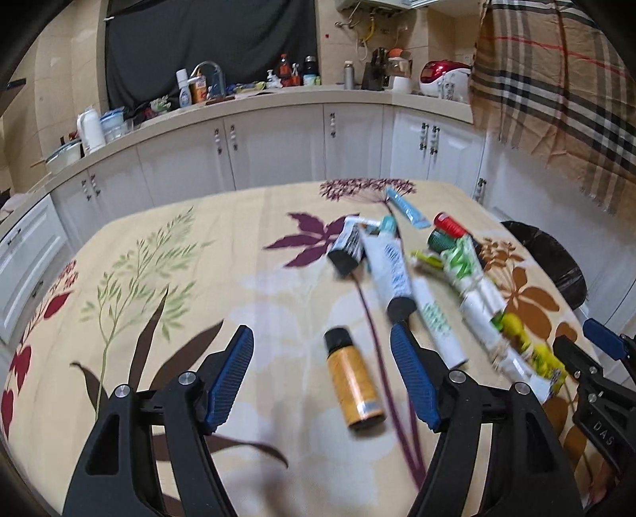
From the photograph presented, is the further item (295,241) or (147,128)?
(147,128)

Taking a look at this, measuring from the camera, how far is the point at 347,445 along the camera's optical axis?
119 millimetres

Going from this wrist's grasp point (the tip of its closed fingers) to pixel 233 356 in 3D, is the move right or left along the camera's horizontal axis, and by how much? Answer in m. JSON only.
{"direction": "left", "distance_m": 0.035}

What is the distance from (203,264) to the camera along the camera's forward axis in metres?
0.25

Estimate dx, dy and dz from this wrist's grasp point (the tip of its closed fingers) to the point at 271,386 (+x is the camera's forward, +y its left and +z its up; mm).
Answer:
(21, 34, -48)

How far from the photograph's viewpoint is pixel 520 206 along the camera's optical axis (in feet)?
1.63

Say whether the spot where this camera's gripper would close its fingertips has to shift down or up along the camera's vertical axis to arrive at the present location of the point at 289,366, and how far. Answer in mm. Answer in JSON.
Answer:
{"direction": "down", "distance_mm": 37}

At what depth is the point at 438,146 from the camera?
2.537 ft

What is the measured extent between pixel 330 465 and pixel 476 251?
24.7 cm

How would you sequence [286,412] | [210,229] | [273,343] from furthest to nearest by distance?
[210,229]
[273,343]
[286,412]

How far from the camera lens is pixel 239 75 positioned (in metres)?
1.13

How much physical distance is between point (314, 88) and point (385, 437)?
5.562 ft

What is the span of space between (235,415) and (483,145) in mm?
857

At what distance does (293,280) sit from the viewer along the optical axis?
0.759ft

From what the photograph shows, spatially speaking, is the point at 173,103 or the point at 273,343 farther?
the point at 173,103

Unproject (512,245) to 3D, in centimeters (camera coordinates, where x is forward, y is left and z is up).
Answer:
(25.6, -25.9, 2.8)

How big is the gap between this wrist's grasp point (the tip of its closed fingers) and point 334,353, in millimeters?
31

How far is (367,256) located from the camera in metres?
0.24

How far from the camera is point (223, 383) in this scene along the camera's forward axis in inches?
2.96

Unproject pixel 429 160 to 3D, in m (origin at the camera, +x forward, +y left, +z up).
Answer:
(0.851, -0.439, 0.432)

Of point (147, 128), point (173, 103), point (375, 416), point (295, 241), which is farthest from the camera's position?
point (173, 103)

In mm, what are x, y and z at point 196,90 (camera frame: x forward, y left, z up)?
(1090, 788, 1112)

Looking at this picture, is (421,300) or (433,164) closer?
(421,300)

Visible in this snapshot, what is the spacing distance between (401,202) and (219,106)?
90.9 cm

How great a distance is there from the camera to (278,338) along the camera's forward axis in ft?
0.60

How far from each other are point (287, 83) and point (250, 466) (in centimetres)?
174.6

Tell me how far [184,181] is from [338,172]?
753mm
